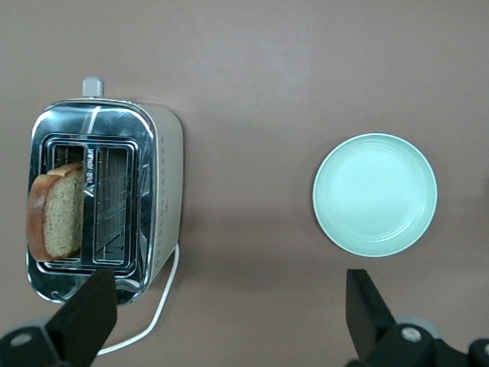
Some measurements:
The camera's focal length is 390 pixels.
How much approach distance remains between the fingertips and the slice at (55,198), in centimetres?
Approx. 27.0 cm.
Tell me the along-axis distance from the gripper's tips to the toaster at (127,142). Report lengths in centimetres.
29.8 cm ahead.
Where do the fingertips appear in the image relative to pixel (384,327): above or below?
In the image, the fingertips are above pixel (384,327).
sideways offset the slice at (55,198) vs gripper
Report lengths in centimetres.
I'd say 21.7 cm to the left.
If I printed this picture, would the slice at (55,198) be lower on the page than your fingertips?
No.
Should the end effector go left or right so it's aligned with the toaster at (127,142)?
Confirmed: left.
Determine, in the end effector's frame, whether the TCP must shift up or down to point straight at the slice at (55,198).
It's down.
